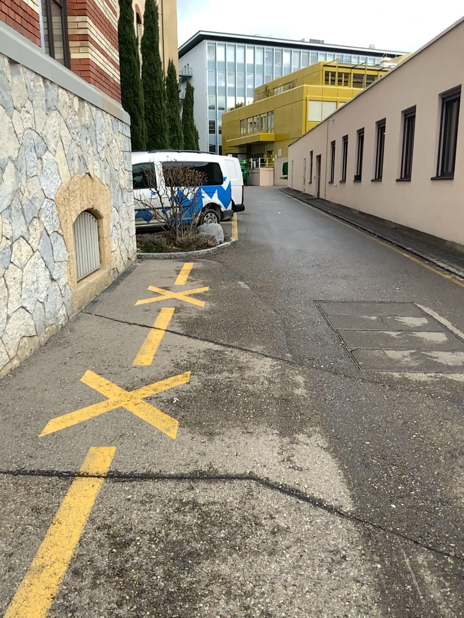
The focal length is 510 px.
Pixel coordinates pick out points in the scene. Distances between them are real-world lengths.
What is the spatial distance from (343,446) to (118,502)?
1291 mm

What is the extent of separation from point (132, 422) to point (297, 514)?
4.07ft

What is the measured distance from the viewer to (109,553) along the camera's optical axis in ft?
6.93

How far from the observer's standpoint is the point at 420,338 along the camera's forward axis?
4.94 metres

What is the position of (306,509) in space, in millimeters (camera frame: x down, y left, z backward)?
(966, -354, -2398)

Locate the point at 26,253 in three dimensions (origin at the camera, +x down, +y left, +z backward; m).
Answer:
(-0.39, 1.65, -4.15)

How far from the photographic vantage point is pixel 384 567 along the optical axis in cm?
207

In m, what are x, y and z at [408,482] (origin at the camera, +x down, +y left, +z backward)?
(0.92, -0.90, -2.62)

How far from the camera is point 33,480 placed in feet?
8.50

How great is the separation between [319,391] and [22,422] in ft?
6.56

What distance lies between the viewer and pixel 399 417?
10.9 ft

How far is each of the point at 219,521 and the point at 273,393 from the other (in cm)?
142

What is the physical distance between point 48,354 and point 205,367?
1.35m

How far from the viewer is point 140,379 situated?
3.85 meters

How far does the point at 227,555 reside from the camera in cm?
211

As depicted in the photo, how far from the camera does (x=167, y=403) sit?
3430 millimetres

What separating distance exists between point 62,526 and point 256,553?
86 centimetres

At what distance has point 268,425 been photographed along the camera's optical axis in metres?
3.19
